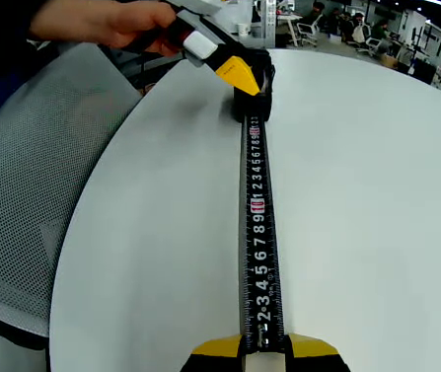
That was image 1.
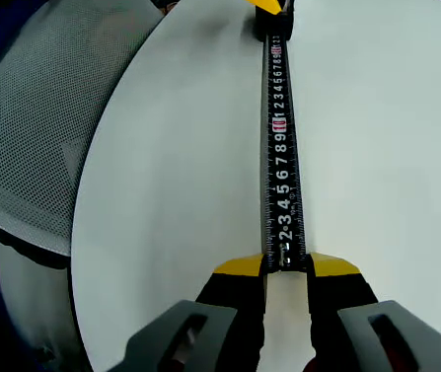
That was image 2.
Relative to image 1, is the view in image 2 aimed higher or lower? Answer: lower
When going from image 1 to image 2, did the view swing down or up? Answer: down
